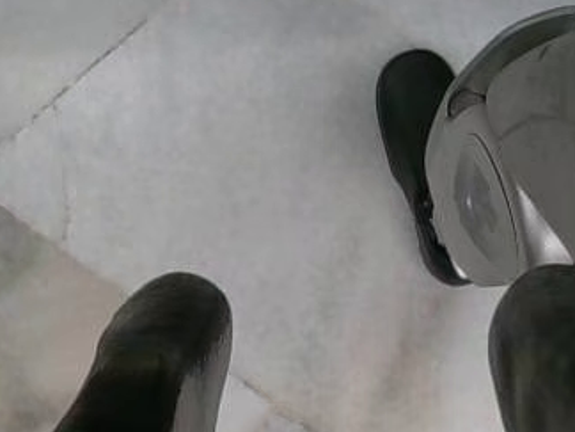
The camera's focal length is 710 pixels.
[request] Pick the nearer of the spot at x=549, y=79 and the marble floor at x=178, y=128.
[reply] The spot at x=549, y=79.
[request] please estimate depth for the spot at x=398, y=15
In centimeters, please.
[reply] Approx. 54.8 cm.
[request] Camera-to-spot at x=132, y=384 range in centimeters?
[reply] Approx. 7.2 cm.
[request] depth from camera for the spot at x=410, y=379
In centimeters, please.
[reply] Approx. 60.0 cm.
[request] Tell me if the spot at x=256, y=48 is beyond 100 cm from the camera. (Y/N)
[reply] N.
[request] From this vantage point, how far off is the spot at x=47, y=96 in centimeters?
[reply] Approx. 57.4 cm.
